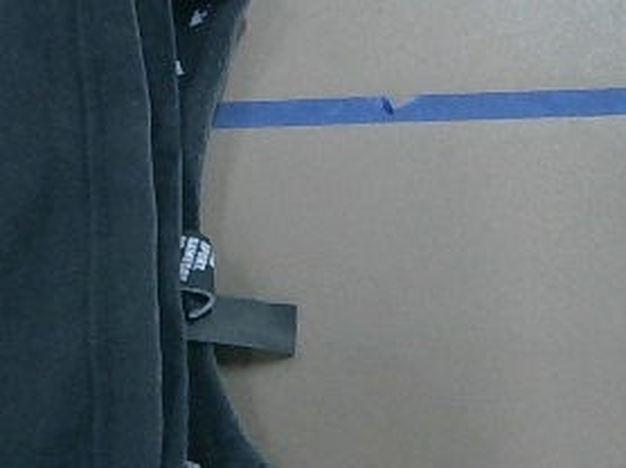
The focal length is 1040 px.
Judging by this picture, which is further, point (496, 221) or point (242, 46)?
point (242, 46)

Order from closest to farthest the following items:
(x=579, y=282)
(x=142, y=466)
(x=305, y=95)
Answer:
(x=142, y=466), (x=579, y=282), (x=305, y=95)

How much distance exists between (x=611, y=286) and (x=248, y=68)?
144 mm

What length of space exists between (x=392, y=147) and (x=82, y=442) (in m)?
0.137

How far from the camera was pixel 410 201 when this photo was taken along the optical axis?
350 mm

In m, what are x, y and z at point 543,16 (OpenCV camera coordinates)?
(0.082, -0.077, 0.363)

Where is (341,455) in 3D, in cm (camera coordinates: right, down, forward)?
(0.9, 6.8, 33.2)

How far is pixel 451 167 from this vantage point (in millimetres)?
352

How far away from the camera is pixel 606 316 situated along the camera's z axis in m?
0.336

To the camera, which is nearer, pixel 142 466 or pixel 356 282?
pixel 142 466

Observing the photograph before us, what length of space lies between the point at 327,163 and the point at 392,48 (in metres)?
0.048

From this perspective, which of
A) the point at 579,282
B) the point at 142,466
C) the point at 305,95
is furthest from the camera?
the point at 305,95

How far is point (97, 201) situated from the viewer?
13.48 inches

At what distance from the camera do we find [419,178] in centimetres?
35.2

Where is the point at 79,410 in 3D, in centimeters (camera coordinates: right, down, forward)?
(-7.1, 5.3, 32.5)

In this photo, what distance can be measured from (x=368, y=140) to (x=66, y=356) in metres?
0.121

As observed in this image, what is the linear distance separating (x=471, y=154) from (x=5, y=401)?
0.169m

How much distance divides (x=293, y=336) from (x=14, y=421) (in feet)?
0.293

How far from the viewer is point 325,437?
1.094 ft

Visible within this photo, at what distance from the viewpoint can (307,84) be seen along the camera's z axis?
1.191 feet

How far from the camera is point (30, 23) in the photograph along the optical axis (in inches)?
13.95

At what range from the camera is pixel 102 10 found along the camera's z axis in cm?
35.1
